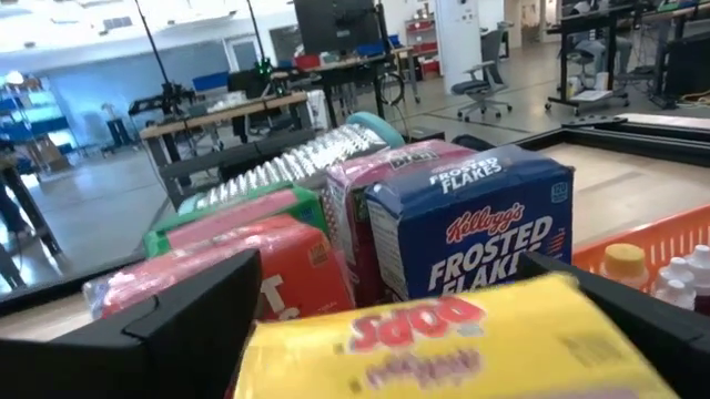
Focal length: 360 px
In the comparison between the surface at [144, 315] and the surface at [546, 81], the closer to the camera is the surface at [144, 315].
In the comparison between the surface at [605, 55] and the surface at [411, 40], the closer to the camera is the surface at [605, 55].
In the comparison between the surface at [668, 347] and the surface at [327, 121], the closer to the camera is the surface at [668, 347].
From where the picture was taken, the surface at [249, 212] is about 0.15m away.
The actual distance between the surface at [327, 121] and the surface at [144, 315] is close to 3.57m.
The surface at [605, 55] and the surface at [249, 212] are 4.92m apart.
The distance from the surface at [668, 347] to the surface at [546, 81] is 5.66m.
